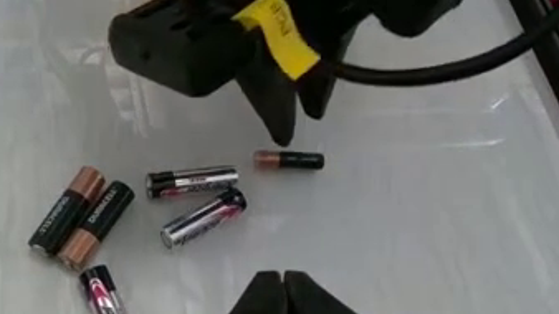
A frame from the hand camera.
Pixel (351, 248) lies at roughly 0.323 metres from the camera.
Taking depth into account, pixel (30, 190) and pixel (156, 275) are 0.076 metres apart.
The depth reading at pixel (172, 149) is 0.308 metres.
